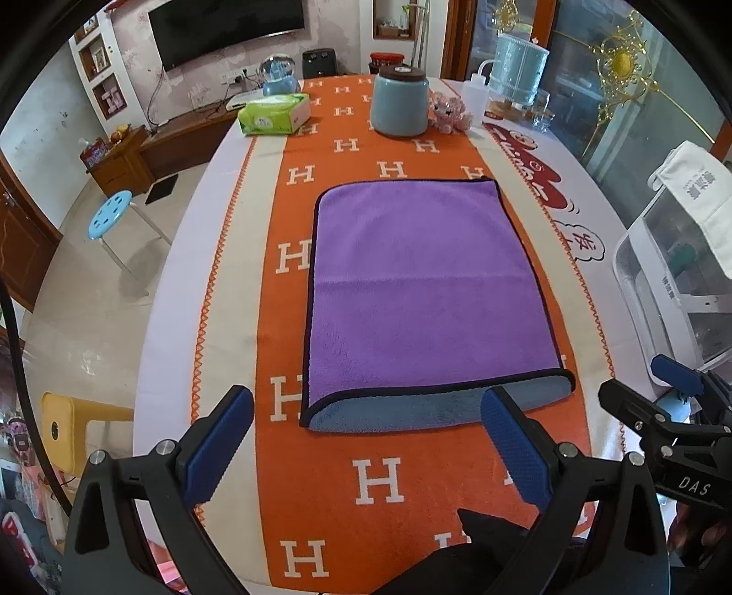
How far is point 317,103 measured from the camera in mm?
572

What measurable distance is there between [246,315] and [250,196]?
218mm

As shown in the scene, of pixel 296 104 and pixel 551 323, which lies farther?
pixel 296 104

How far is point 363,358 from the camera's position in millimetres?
281

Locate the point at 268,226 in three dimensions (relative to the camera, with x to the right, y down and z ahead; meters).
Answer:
(-0.136, -0.118, 0.371)

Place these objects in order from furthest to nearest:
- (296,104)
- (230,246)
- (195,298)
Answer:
(296,104), (230,246), (195,298)

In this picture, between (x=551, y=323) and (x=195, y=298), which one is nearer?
(x=551, y=323)

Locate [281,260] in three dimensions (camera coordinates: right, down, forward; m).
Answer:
(-0.106, -0.064, 0.343)

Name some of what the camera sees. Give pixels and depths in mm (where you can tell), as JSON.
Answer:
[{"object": "blue stool", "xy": [112, 215]}, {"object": "blue-grey jar", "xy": [399, 103], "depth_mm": 405}, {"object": "green tissue pack", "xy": [275, 115], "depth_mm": 448}, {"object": "purple towel", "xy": [426, 284], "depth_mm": 320}, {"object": "pink toy", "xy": [451, 112], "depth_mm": 454}, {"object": "orange table runner", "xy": [380, 476], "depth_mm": 233}]

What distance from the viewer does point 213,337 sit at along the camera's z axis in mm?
297

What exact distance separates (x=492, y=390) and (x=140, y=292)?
171.4 centimetres

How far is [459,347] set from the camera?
0.286m

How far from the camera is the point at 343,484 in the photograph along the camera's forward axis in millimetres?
229

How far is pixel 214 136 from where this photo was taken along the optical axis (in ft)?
4.925

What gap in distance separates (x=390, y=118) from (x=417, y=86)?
8.4 centimetres

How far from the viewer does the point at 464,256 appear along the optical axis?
0.338 metres

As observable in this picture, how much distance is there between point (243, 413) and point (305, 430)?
6.75 inches

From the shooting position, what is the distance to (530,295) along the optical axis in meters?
0.314
